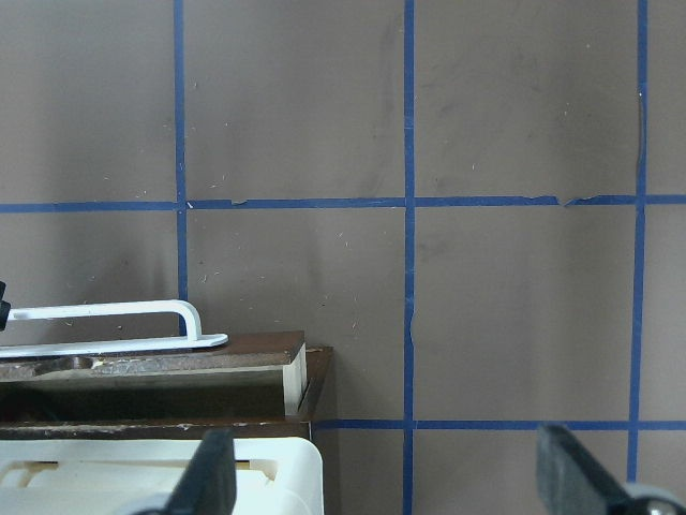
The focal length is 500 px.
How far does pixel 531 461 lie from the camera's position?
1.760ft

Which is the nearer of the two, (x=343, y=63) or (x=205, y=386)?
(x=205, y=386)

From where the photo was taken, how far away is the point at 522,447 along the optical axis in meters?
0.54

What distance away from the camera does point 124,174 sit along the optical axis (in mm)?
535

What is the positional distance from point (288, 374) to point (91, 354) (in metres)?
0.17

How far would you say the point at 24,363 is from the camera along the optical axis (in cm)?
40.1

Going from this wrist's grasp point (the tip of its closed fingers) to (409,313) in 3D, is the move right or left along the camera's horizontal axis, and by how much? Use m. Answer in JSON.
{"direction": "right", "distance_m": 0.058}

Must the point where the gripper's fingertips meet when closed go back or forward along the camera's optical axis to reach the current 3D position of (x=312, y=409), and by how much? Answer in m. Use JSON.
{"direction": "forward", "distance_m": 0.196}

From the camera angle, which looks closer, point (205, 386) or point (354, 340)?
point (205, 386)

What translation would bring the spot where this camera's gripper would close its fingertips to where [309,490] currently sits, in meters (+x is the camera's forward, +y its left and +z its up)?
(0.123, 0.032, -0.074)

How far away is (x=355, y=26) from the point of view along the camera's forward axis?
516mm

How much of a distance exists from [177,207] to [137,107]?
11.4 centimetres

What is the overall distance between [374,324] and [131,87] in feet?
1.19

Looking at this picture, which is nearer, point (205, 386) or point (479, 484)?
point (205, 386)

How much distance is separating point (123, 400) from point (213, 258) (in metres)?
0.18

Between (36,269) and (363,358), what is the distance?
14.59 inches

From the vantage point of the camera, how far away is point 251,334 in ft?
1.62

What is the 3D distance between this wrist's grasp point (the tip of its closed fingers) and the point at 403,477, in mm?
426

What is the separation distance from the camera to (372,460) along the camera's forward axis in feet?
1.78

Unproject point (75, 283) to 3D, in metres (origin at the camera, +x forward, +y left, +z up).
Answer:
(0.544, 0.294, -0.027)

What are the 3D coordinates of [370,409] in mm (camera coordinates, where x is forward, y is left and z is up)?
(540, -28, -163)

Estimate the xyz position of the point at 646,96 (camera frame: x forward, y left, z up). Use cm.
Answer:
(50.9, -31.1, 16.8)

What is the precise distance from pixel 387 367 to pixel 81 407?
0.29m

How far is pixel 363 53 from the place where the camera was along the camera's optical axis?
1.698 feet

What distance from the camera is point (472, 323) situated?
0.53 meters
